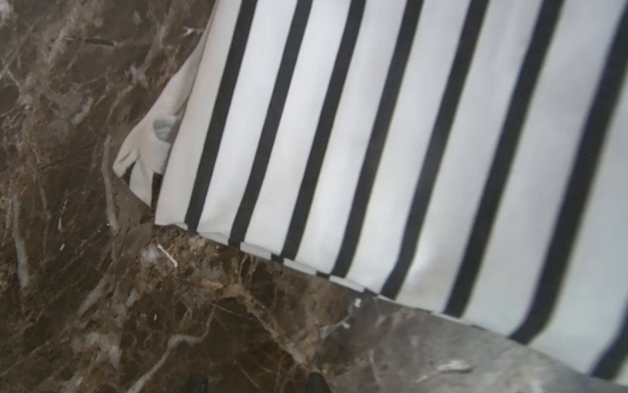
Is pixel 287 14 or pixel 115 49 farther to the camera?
pixel 115 49

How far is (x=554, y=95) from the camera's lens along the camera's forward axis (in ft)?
0.366

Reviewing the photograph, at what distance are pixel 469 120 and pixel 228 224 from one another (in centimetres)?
8.4

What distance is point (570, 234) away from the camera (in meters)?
0.108

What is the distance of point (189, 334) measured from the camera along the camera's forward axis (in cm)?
12.5

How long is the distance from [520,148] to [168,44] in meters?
0.139

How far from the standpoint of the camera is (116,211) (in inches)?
5.16

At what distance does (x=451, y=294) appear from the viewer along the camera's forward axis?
10.9cm

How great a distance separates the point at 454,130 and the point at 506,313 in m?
0.054

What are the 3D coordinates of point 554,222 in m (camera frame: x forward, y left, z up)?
(0.109, -0.069, -0.007)

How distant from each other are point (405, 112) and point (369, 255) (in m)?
0.047

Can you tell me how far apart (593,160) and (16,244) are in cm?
22.3

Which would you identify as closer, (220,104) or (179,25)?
(220,104)

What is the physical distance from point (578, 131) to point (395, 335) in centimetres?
8.1

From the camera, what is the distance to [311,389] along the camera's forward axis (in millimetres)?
86

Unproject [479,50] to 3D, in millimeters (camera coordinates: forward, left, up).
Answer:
(115, -50, 43)

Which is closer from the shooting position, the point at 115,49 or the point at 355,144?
the point at 355,144

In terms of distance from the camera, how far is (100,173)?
133 mm

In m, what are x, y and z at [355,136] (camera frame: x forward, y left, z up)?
(0.117, -0.013, 0.019)

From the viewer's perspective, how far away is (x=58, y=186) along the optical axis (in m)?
0.133

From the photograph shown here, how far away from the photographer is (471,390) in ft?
0.402
